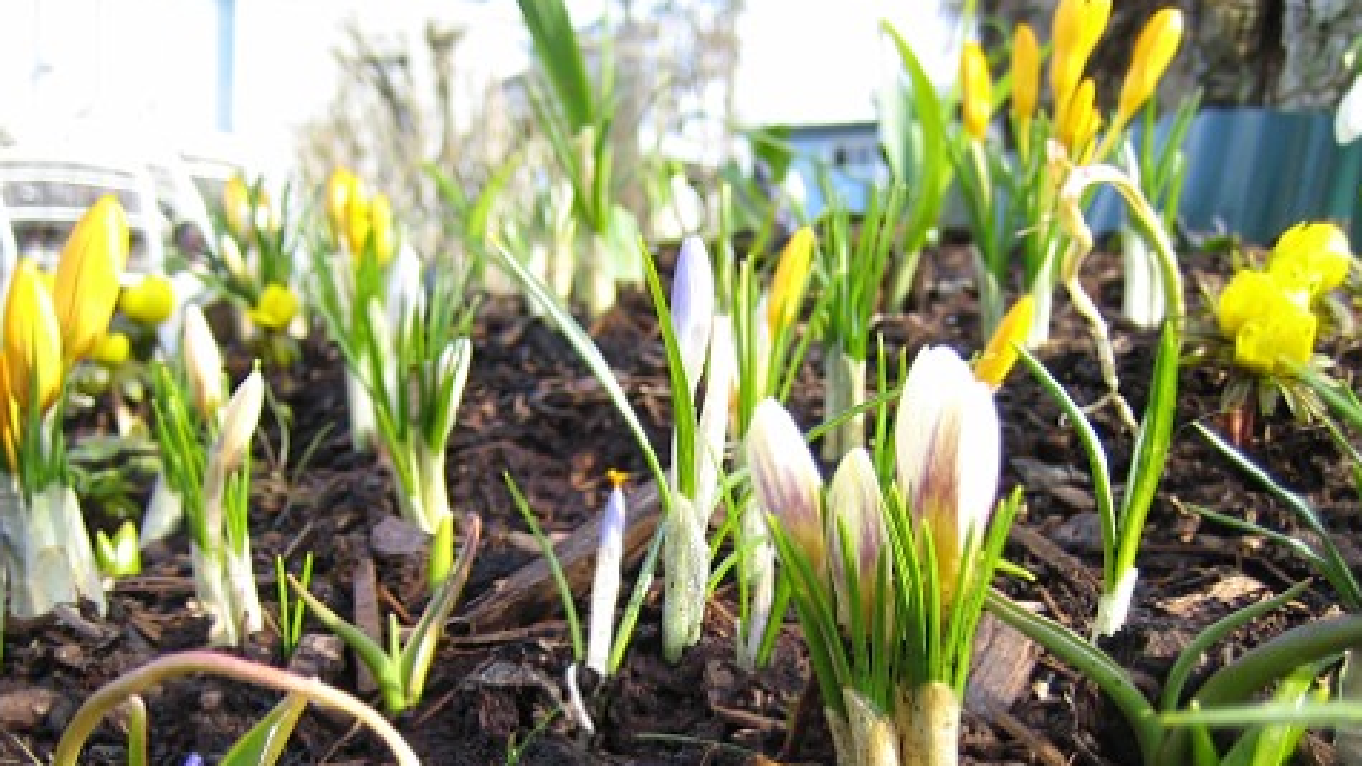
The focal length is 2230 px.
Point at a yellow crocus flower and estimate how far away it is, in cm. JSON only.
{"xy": [24, 360], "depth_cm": 59.0}
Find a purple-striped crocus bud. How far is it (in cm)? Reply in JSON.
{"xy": [947, 454], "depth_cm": 40.4}
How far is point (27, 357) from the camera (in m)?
0.588
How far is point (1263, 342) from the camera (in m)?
0.564
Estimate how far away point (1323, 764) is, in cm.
44.4
